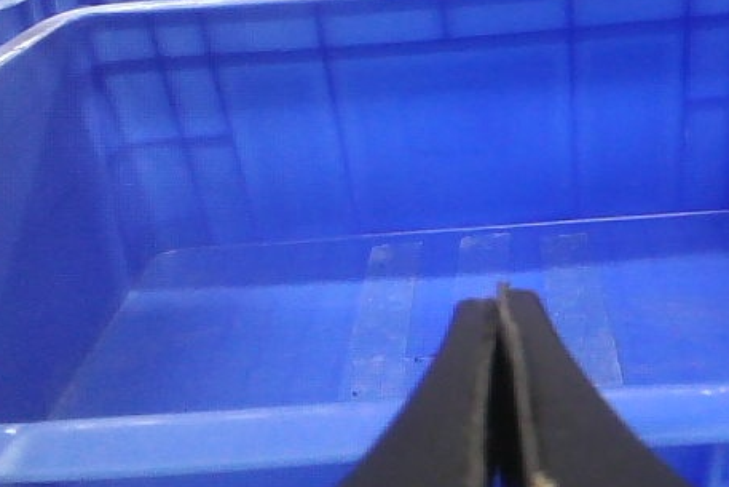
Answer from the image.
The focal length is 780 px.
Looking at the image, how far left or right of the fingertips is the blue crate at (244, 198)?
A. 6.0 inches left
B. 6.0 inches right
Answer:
A
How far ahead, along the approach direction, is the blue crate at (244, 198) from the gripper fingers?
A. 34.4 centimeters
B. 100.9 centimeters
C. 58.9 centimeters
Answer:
A
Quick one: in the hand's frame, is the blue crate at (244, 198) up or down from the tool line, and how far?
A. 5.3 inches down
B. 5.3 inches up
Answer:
A
